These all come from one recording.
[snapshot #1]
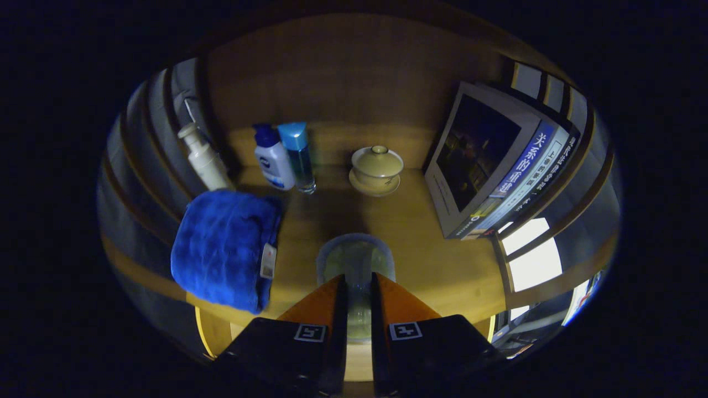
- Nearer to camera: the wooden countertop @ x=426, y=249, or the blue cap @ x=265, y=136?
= blue cap
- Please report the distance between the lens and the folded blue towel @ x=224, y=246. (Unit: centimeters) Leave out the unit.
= 17.5
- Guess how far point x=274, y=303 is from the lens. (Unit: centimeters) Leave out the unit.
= 19.4
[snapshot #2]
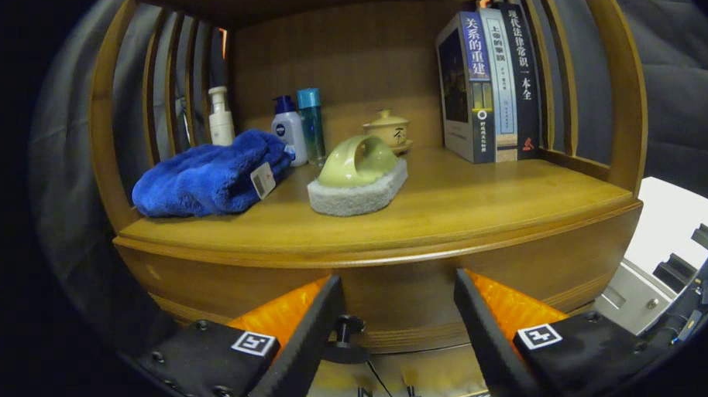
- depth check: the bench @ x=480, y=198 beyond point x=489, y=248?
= Yes.
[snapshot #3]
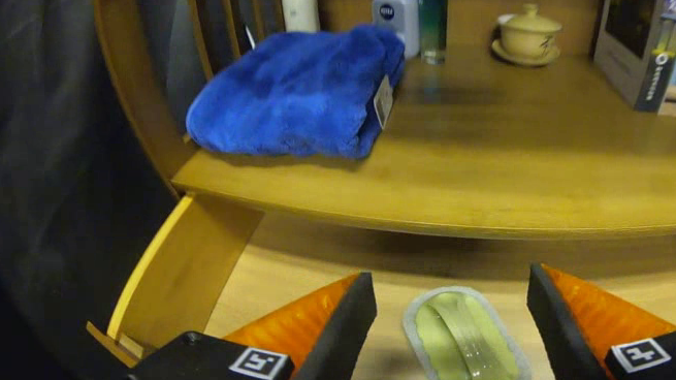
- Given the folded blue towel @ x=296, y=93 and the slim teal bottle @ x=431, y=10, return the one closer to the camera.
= folded blue towel
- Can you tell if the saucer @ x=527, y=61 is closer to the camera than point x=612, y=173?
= No.
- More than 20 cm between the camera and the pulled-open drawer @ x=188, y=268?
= Yes.
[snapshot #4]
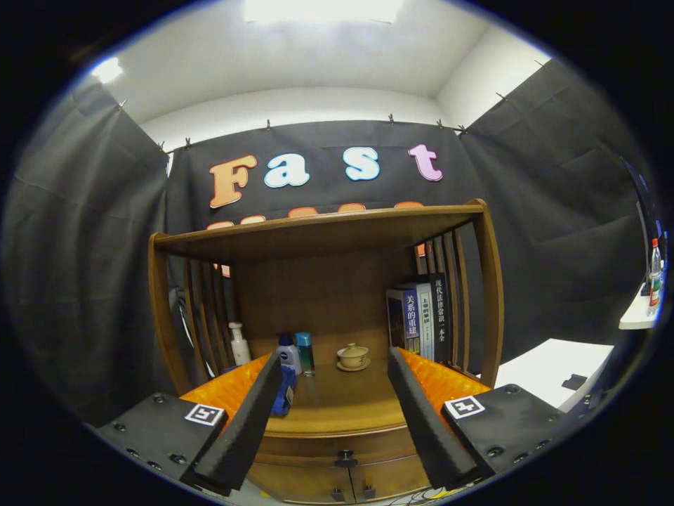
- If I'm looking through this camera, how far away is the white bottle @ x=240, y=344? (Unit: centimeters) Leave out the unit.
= 52.0
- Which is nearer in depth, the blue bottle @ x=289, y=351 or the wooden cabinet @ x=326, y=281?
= blue bottle
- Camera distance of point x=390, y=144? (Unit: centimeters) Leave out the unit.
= 118.6
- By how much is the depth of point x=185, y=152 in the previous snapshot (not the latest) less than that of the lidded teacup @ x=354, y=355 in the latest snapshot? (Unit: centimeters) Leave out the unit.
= 23.0
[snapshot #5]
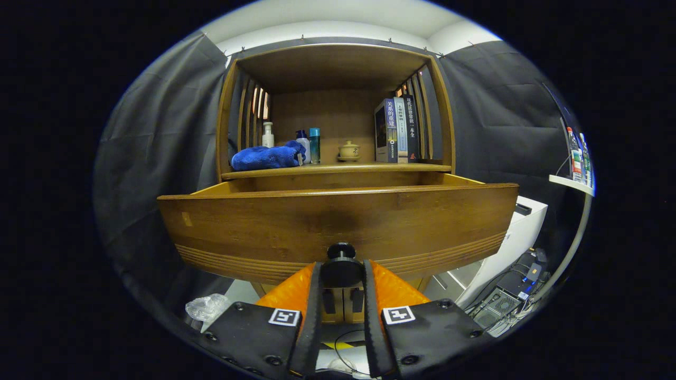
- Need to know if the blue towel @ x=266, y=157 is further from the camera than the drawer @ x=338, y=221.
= Yes.
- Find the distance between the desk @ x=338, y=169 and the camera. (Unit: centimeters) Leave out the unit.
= 34.8
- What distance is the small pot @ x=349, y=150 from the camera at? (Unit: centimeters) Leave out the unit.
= 60.4
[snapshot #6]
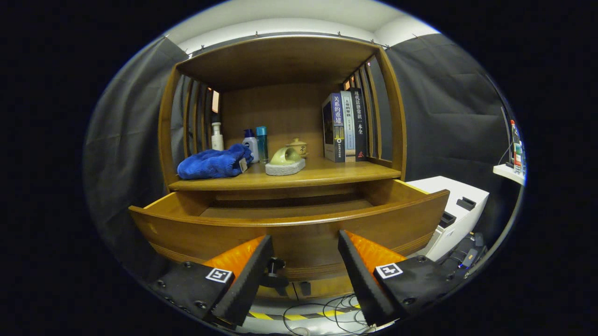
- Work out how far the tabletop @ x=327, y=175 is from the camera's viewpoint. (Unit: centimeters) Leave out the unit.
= 31.2
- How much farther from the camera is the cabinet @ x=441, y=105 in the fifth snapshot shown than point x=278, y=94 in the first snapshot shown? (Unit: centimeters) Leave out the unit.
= 11.1
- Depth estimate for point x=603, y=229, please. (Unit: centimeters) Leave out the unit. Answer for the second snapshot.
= 12.8
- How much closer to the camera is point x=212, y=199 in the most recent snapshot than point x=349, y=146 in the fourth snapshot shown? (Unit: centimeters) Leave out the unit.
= 71.0
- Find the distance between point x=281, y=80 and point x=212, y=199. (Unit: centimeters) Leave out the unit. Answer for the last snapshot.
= 59.1
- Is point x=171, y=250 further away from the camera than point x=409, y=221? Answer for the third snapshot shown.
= Yes.
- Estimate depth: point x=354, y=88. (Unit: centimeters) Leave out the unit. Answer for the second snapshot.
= 45.9
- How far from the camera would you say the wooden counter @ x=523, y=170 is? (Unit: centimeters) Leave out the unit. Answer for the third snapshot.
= 22.5
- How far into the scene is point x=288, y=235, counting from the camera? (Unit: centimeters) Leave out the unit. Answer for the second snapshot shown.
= 18.4
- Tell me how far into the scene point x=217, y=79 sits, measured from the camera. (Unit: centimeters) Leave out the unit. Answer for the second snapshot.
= 40.9
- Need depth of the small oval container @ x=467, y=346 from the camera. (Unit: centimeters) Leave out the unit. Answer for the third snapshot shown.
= 23.2
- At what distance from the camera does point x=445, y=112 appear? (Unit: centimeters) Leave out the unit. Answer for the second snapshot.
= 41.5
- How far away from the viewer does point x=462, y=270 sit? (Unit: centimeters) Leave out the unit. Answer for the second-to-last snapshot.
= 40.5
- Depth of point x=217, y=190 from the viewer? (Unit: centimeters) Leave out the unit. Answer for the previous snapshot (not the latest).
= 29.4
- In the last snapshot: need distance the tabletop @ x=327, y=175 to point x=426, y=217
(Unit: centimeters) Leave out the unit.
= 21.1
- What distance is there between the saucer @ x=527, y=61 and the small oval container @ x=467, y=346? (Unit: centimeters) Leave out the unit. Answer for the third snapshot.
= 37.5
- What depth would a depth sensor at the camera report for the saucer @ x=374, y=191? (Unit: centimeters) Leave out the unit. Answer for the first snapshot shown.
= 30.4
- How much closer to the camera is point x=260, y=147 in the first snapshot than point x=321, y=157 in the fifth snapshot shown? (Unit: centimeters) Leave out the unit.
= 46.4
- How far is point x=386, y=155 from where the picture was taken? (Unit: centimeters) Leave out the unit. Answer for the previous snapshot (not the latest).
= 53.7
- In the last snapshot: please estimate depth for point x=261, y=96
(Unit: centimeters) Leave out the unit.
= 56.3
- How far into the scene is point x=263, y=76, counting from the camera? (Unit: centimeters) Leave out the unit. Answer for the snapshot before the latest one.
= 40.6
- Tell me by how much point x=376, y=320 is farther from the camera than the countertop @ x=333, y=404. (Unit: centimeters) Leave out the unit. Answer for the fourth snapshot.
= 27.1
